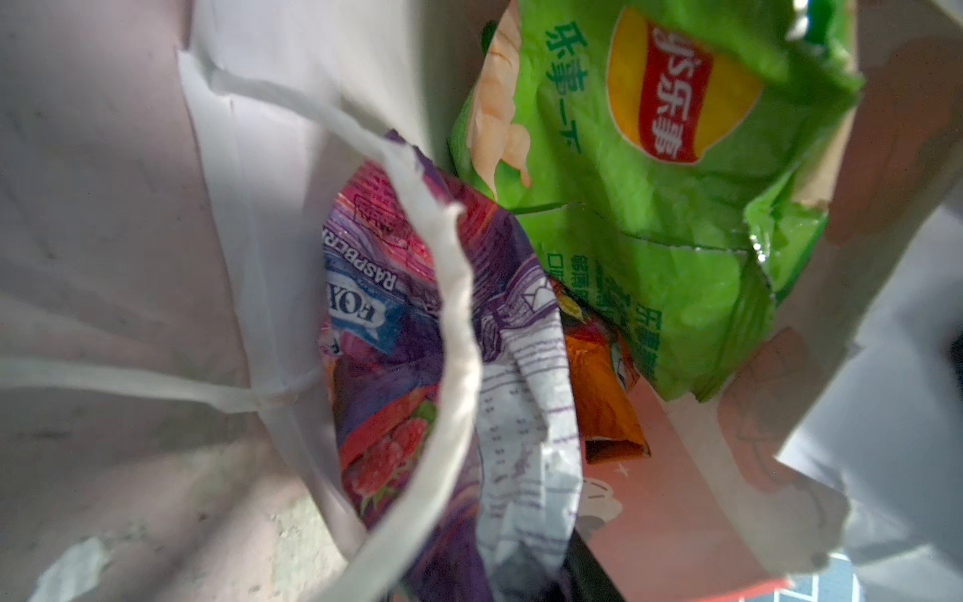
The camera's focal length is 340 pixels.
Operator: In the wrist camera image, what side-to-side and up-down translation aligns the tool tip with the bright green packet at pixel (651,157)? [m] Format: JSON Positive means right and down.
Robot: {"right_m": 0.054, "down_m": -0.086}
Operator: What's the remaining forward stroke to the bright green packet at pixel (651,157)? [m] Format: JSON
Robot: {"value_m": 0.045}
Operator: Compute the lateral displacement of the orange packet at pixel (600,397) from the center of the fingertips. [m] Format: JSON Positive means right.
Robot: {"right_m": 0.056}
